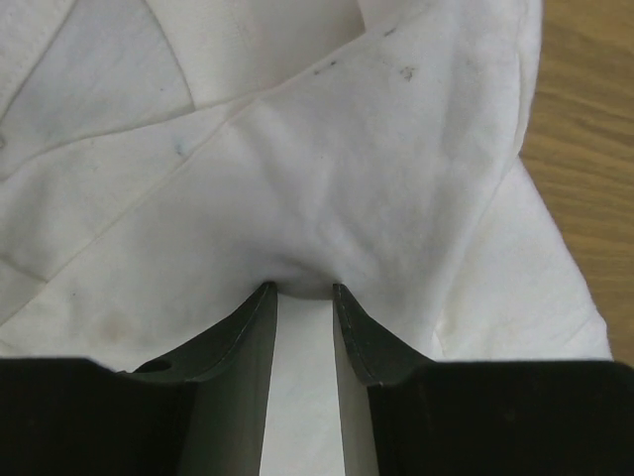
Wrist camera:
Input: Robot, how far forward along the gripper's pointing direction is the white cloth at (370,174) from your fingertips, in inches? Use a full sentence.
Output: Measured along the approach axis, the fingertips are short of the white cloth at (370,174) by 1.0 in.
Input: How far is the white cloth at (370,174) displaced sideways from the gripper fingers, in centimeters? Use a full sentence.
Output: The sideways correction needed to align the end effector with the white cloth at (370,174) is 2.4 cm right.
